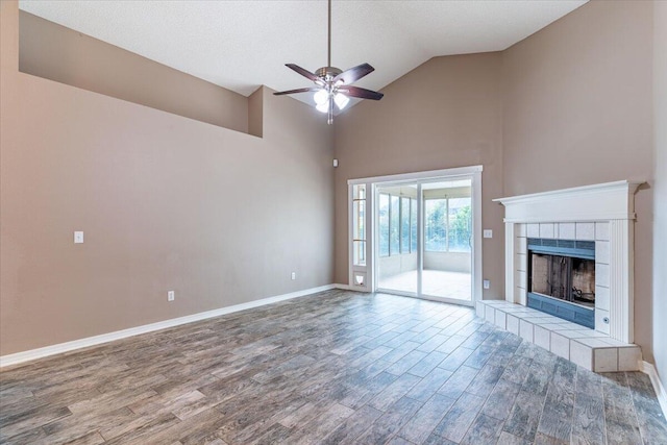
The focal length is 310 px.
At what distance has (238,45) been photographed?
4.37 m

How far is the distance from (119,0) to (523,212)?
544 cm

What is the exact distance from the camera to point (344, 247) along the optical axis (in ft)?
21.7

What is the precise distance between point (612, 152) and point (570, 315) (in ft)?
5.89

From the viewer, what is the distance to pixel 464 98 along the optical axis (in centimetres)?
511

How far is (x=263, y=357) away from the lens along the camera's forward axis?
3156mm

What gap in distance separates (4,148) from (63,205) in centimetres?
68

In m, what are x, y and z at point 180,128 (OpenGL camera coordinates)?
(-2.11, 1.30, -4.35)

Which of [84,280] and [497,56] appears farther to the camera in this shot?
[497,56]

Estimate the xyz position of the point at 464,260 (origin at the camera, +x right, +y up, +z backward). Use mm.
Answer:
(3561, -1022, -8570)

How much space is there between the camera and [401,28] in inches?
178

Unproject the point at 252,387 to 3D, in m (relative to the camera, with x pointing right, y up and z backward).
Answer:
(-0.66, -1.35, -2.58)

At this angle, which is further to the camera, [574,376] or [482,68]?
[482,68]

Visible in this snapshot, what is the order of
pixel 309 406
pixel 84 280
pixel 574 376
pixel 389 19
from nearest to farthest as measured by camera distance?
pixel 309 406, pixel 574 376, pixel 84 280, pixel 389 19

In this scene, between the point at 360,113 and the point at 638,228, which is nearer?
the point at 638,228

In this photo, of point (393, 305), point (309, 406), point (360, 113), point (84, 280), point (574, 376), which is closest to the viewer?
point (309, 406)

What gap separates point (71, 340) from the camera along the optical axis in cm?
339

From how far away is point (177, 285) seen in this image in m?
4.30

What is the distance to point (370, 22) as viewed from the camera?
435cm

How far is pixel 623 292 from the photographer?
298cm

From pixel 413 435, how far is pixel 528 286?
10.1ft

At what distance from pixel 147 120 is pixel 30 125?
113 cm

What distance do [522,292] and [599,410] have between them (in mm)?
2159
